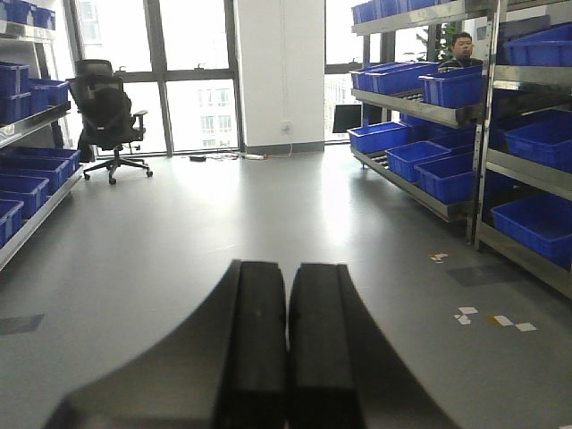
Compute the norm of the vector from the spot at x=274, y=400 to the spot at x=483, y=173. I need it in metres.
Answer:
approx. 2.34 metres
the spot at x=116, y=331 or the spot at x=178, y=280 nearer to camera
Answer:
the spot at x=116, y=331
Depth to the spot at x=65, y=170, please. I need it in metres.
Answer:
approx. 3.02 metres
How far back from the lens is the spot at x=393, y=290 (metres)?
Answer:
approx. 1.97 metres
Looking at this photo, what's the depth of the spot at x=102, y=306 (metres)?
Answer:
approx. 1.92 metres
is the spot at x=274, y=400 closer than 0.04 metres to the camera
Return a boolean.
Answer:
false
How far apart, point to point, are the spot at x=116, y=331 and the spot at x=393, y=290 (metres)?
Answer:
approx. 1.17 metres
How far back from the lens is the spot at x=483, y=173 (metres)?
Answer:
approx. 2.18 metres
